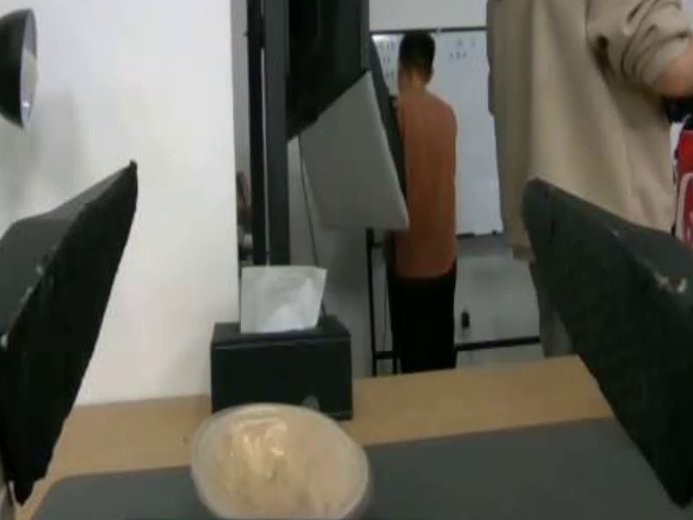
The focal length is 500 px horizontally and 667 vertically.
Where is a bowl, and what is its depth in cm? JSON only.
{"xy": [278, 461], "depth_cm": 51.1}
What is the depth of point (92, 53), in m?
0.84
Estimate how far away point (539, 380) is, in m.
0.84
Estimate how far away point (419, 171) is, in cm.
248.7
